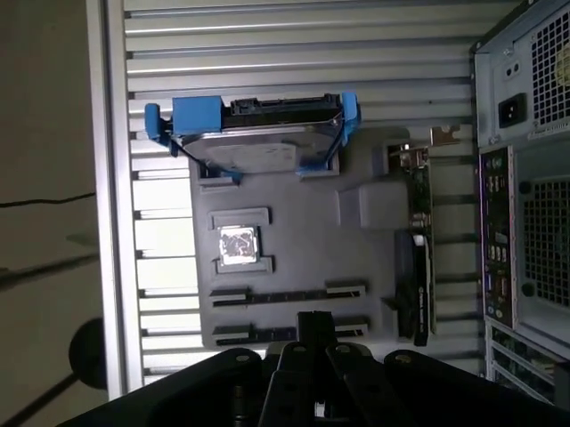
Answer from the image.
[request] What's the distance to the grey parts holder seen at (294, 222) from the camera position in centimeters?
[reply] 34.1 cm
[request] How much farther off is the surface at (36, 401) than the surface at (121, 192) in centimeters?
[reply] 49.3 cm
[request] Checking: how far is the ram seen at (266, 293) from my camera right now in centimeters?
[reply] 34.2 cm
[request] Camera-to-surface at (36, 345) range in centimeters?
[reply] 116.6 cm
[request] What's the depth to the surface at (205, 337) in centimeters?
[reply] 34.5 cm
